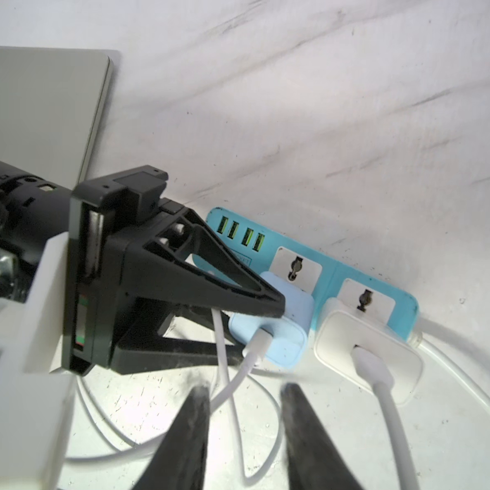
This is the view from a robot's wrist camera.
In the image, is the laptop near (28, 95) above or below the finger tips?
above
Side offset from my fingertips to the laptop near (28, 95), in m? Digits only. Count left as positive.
+0.246
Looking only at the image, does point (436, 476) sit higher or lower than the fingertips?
lower
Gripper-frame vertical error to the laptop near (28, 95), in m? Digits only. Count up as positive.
+0.087
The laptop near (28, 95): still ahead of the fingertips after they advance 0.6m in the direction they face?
no
